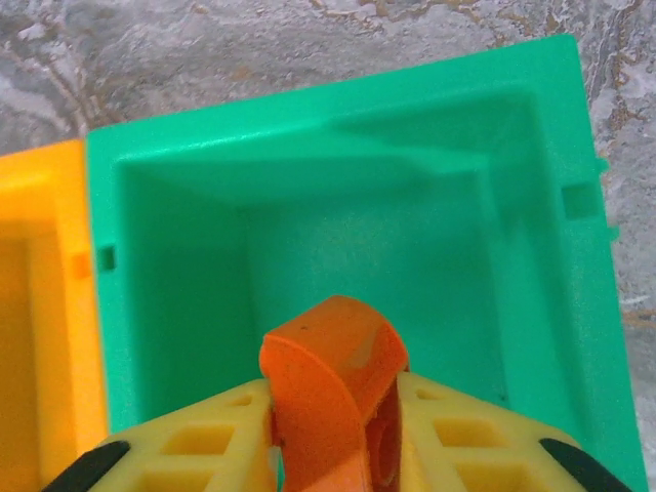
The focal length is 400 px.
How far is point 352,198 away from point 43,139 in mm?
166

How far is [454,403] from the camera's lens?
0.248ft

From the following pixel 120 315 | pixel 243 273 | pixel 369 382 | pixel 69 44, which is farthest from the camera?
pixel 69 44

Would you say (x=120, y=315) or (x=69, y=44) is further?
(x=69, y=44)

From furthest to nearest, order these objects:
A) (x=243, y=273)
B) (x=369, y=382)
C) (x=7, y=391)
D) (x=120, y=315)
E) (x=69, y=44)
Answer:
(x=69, y=44) > (x=7, y=391) > (x=243, y=273) > (x=120, y=315) > (x=369, y=382)

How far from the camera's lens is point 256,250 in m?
0.171

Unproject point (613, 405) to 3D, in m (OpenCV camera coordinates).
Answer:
(0.056, 0.032, 0.079)

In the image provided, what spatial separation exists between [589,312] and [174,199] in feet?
0.359

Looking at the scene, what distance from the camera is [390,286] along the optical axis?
162mm

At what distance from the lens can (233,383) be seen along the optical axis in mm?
139

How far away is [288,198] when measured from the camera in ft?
0.547

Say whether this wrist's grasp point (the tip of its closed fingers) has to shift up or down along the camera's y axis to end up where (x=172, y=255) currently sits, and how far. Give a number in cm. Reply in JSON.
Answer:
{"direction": "up", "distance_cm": 3.3}

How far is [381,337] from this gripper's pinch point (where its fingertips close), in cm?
1.9

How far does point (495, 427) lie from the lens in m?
0.068

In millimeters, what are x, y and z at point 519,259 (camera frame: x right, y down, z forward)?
(58, 4, 121)

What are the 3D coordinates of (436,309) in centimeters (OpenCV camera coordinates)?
(4.2, 2.5, 15.8)

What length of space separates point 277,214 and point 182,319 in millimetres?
70

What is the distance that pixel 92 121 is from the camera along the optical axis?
19.9cm

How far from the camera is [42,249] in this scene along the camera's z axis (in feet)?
0.654

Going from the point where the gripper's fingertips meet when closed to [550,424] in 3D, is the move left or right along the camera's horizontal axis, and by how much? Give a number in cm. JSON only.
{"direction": "right", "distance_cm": 5.9}

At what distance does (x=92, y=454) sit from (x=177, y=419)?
0.55 inches

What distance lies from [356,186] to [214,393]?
9.1 centimetres

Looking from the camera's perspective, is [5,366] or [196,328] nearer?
[196,328]

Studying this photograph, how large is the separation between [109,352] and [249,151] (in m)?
0.063

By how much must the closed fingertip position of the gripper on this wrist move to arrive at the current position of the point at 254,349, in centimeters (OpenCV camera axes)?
(-3.1, 0.5, 6.6)

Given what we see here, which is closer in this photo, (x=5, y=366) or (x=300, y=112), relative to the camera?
(x=300, y=112)

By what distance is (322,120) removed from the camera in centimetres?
9.3
